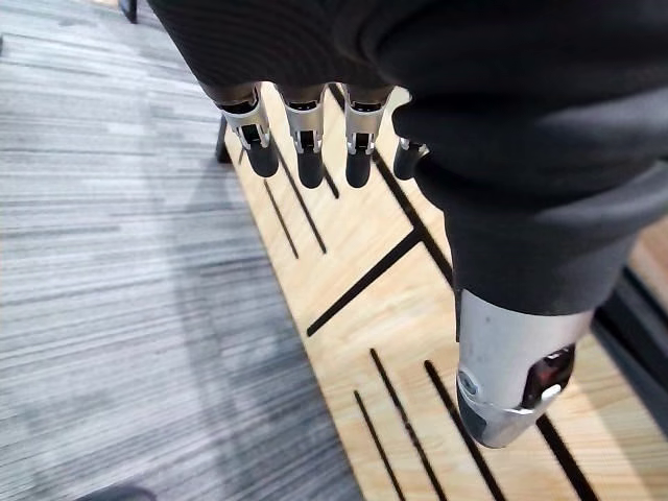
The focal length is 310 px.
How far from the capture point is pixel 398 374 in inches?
15.46

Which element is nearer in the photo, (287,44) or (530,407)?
(287,44)

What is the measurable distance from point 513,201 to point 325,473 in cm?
63.3

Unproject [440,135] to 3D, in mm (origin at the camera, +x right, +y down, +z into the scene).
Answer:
(19, -24, 61)

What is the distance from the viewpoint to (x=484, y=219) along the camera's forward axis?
0.226 feet

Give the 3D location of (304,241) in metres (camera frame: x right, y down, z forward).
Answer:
(-0.068, -0.034, 0.555)

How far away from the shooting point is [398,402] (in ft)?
1.317

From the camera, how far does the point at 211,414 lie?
0.537 m

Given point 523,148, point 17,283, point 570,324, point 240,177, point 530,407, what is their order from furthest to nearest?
point 240,177
point 17,283
point 530,407
point 570,324
point 523,148

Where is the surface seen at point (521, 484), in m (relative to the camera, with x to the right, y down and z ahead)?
(0.160, 0.200, 0.282)

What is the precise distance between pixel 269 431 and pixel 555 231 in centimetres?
61.0

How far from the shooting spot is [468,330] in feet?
0.322

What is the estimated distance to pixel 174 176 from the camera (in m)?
0.780

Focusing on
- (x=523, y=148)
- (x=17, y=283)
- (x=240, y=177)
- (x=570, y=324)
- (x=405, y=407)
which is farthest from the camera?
(x=240, y=177)

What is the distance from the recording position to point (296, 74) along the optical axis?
0.247ft

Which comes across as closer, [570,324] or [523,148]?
[523,148]

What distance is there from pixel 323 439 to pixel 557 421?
0.448m

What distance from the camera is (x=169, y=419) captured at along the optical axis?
511mm

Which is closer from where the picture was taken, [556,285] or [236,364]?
[556,285]

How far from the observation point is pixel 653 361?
0.191 m

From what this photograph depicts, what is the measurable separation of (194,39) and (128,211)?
2.459 ft

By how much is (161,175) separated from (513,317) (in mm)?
865

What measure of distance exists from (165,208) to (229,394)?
1.445ft
